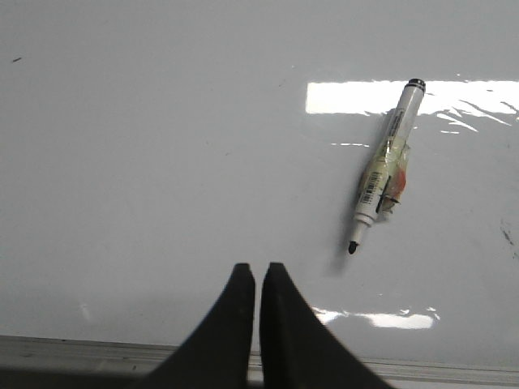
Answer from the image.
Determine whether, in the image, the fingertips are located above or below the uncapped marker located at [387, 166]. In the image, the fingertips are below the uncapped marker located at [387, 166].
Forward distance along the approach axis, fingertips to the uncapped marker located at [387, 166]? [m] About 0.158 m along the axis.
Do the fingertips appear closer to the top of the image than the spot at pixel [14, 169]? No.
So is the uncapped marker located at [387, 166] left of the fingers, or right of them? Right, that's it.
